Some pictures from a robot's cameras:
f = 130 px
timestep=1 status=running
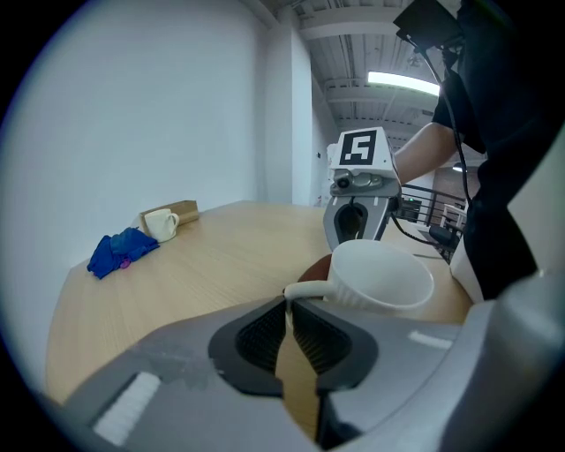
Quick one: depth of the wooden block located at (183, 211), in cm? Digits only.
45.0
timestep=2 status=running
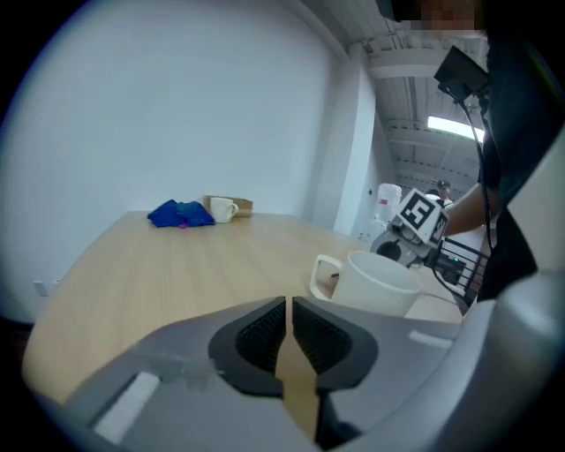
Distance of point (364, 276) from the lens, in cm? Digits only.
11.3
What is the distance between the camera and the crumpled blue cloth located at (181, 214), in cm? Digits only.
37.0
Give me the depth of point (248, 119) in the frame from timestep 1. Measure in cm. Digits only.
73.6
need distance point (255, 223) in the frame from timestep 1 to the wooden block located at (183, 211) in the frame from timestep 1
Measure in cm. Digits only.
30.4
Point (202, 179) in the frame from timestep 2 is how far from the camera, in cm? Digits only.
57.3
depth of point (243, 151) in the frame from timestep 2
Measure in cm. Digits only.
65.0
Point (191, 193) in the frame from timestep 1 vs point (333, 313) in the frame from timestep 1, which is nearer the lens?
point (333, 313) in the frame from timestep 1
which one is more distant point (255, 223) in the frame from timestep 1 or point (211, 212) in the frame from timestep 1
point (211, 212) in the frame from timestep 1
